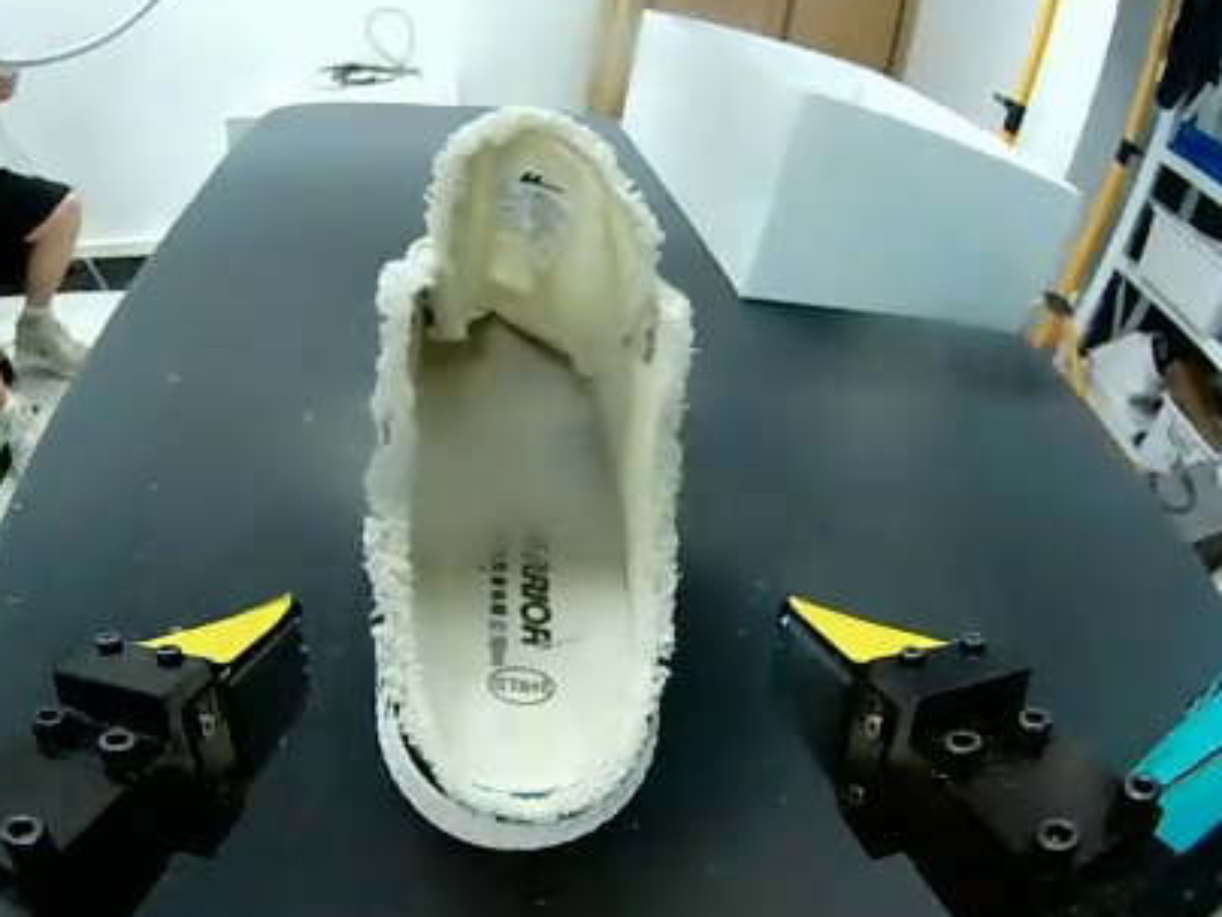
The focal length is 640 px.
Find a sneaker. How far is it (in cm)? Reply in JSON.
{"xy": [518, 488], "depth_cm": 20.6}
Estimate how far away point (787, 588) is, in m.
0.223
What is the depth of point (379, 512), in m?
0.146
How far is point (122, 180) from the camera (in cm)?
140.5
